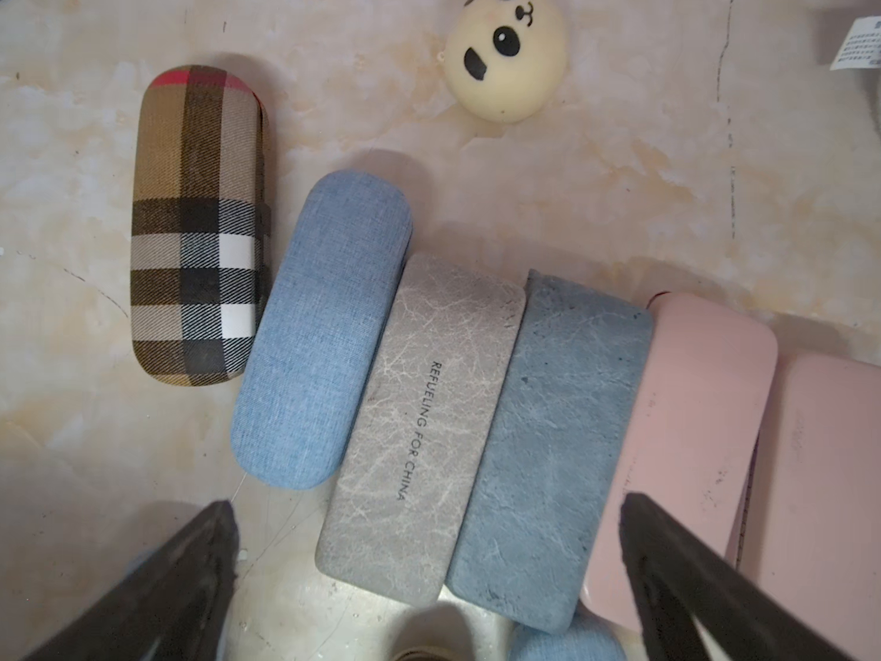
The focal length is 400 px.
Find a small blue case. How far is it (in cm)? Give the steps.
Pixel: (340, 271)
Edge pixels: (265, 312), (375, 347)
Apparent span = √((375 - 265)² + (347 - 312)²) = 115 px
Physical span ≈ 6.0 cm
Distance from the camera = focal length · physical span / apparent span = 400 · 6.0 / 115 = 20.9 cm
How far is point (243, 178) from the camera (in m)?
0.215
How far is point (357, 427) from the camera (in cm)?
20.3
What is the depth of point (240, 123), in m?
0.218
